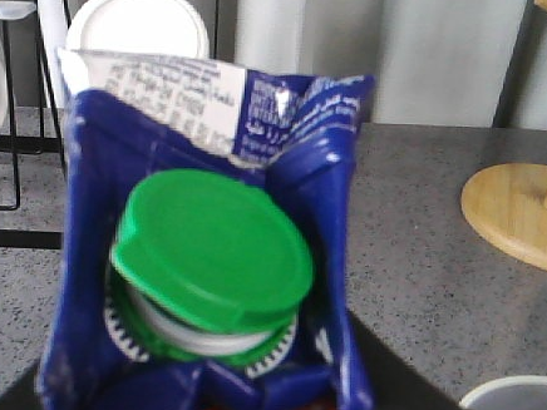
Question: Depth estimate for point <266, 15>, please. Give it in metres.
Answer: The depth is 0.485m.

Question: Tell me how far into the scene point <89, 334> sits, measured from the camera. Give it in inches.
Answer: Maybe 3.3in.

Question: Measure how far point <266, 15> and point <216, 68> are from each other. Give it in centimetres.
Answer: Roughly 38.3cm in a straight line.

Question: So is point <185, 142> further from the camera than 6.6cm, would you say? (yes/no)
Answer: Yes

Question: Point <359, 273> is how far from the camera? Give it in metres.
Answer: Maybe 0.419m.

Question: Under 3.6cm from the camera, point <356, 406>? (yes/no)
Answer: No

